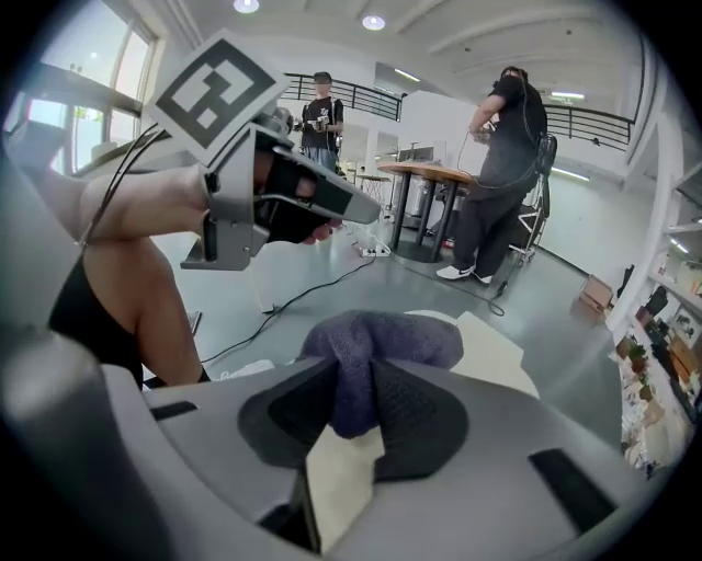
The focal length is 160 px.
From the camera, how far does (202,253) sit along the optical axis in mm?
108

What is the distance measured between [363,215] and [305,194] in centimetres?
5.6

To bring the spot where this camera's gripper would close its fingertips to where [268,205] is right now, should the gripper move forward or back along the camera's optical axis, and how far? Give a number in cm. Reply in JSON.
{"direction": "forward", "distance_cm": 2.5}

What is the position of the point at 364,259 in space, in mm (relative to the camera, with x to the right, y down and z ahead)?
(97, -132, 1331)

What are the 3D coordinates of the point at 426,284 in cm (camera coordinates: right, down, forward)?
(49.9, 6.2, 106.6)

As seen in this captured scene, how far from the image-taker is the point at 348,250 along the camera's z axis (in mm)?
1458

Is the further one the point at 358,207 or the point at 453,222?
the point at 453,222

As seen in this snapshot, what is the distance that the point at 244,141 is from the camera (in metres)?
0.063

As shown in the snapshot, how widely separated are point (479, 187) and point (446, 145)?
3222 mm

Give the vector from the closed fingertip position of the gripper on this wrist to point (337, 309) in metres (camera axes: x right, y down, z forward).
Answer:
(-0.068, 0.114, 0.684)

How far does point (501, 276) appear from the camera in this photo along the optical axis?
1294mm

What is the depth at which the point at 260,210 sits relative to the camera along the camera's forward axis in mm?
132

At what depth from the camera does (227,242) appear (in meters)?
0.106

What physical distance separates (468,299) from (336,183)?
115.7 centimetres

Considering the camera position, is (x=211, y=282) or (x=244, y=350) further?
(x=211, y=282)

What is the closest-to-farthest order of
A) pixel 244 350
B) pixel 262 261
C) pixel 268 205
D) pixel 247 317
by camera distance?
1. pixel 268 205
2. pixel 244 350
3. pixel 247 317
4. pixel 262 261

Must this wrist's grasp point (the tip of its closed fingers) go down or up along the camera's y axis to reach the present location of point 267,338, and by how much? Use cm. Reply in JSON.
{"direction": "down", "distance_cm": 20.0}

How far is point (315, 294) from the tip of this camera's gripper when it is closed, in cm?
79.7

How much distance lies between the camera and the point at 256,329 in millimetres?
623

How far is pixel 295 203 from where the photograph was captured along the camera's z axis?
0.360ft

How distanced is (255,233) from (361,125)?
223.69 inches

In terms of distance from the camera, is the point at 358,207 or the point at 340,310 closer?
the point at 358,207

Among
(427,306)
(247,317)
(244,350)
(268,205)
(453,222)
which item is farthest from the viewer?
(453,222)

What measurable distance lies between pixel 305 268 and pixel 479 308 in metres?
1.167

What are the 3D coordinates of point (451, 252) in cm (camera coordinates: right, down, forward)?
(112.5, -26.0, 171.1)

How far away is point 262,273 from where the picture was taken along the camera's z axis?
1.008 metres

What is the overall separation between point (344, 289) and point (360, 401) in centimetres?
84.5
